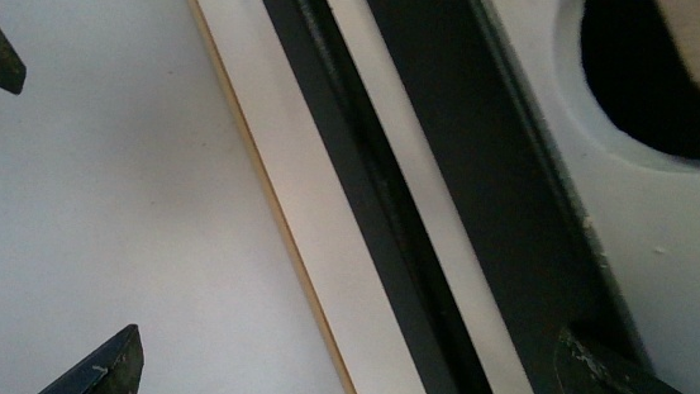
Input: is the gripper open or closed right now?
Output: It looks open, with the dark finger tips at the edges spread well apart.
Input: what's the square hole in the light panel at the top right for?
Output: Can't tell, but the hole is round, not square.
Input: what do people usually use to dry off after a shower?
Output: a towel
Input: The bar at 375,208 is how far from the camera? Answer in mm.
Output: 94 mm
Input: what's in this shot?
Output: A close-up of pale and black strips running diagonally between a plain whitish surface and a light panel with a round opening, with dark gripper tips at the edges.
